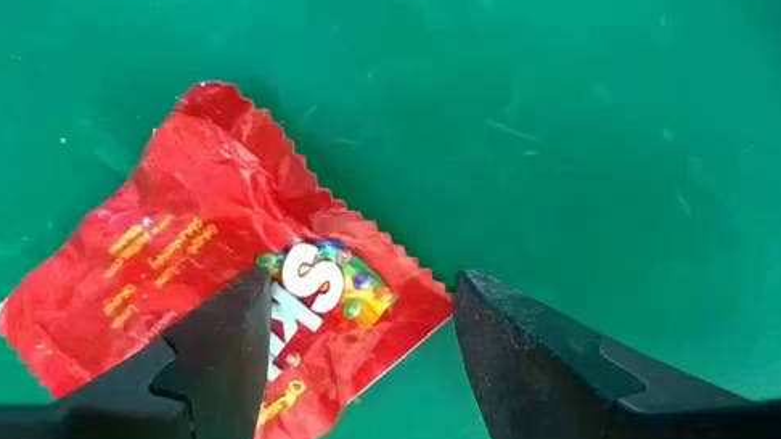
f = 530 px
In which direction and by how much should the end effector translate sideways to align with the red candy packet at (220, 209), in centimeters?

3.3cm to the left, more or less.

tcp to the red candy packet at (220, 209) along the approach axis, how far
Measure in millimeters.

Looks like 7mm.

